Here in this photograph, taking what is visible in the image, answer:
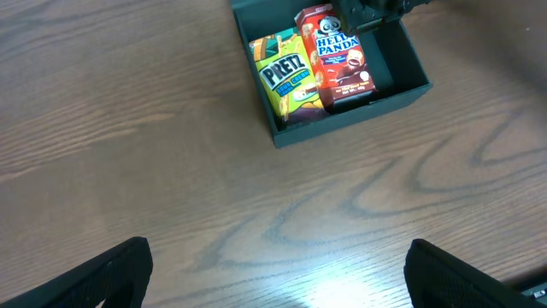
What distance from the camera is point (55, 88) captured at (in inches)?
17.28

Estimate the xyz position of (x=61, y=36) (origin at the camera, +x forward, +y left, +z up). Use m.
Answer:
(0.455, 0.356, 0.196)

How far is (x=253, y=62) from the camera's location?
13.71 inches

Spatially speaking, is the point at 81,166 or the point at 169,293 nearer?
the point at 169,293

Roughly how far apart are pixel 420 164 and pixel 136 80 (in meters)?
0.445

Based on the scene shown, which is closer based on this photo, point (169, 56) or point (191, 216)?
point (191, 216)

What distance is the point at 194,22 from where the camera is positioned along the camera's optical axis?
17.60 inches

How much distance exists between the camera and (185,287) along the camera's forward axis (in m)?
0.378

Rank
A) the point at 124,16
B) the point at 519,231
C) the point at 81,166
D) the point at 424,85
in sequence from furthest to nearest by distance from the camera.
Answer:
the point at 124,16
the point at 81,166
the point at 519,231
the point at 424,85

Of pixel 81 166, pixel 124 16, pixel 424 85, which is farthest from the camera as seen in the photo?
pixel 124 16

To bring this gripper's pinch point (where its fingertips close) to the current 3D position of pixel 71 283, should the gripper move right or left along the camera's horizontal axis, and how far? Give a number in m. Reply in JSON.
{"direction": "left", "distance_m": 0.045}

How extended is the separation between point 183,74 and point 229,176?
17.7cm

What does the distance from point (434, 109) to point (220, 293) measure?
15.77 inches

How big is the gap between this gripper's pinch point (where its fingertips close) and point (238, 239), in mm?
306

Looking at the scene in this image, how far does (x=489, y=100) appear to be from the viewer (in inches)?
15.80

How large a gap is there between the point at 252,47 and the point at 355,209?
0.273m

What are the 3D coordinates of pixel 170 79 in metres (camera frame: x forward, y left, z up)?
(0.432, 0.165, 0.117)

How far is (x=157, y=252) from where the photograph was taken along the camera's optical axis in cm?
38.8

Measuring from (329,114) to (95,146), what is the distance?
0.352 m

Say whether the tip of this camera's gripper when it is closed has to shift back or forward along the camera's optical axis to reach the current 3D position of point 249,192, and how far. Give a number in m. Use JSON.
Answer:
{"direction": "forward", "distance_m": 0.301}

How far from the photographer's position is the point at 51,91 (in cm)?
43.8

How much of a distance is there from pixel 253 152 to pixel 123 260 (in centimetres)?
32.8

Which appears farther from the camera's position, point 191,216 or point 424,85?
point 191,216

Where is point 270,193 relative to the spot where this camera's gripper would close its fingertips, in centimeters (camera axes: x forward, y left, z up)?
(29.9, 0.7, -2.2)

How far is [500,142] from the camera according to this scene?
0.390 metres

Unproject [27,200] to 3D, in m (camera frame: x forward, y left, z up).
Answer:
(0.409, 0.370, -0.069)

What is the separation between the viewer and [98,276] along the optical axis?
0.228ft
